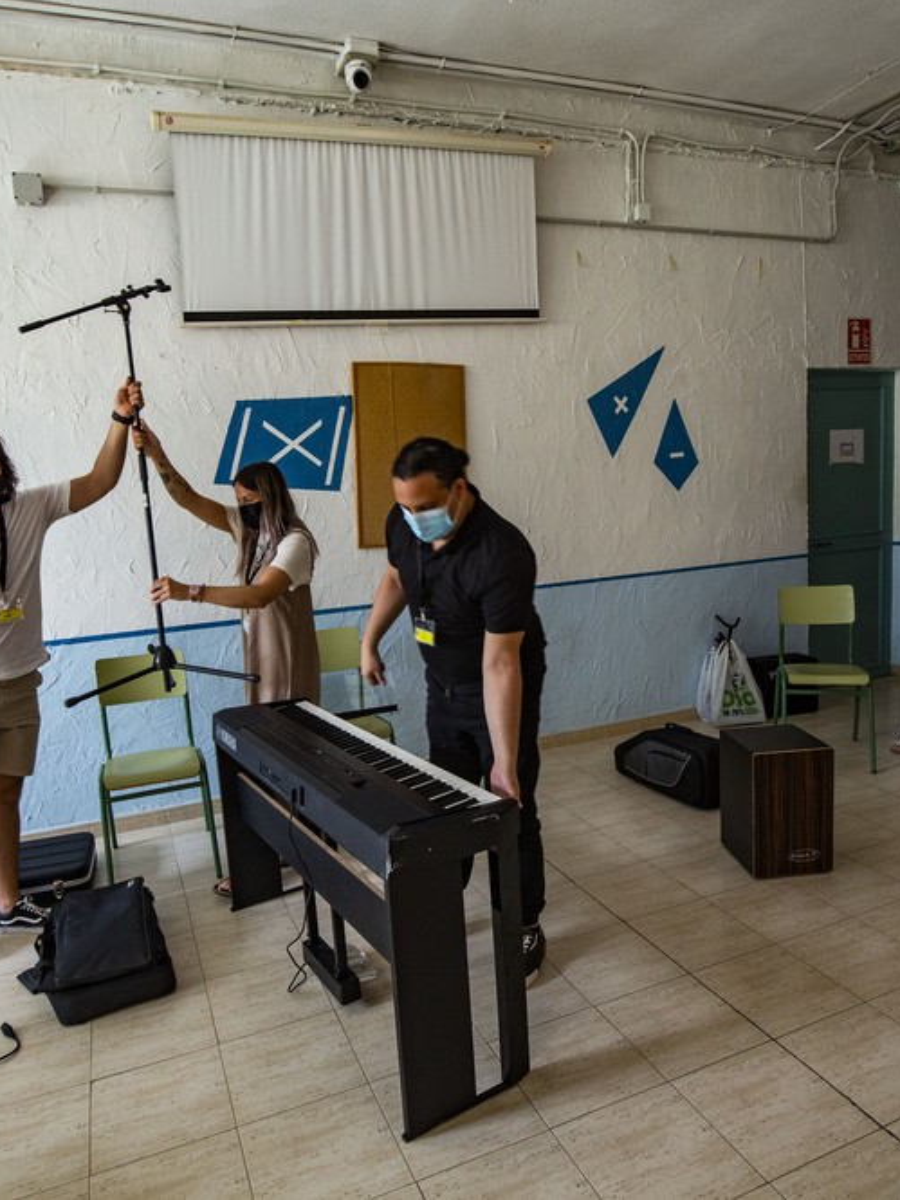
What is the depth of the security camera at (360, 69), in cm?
374.9
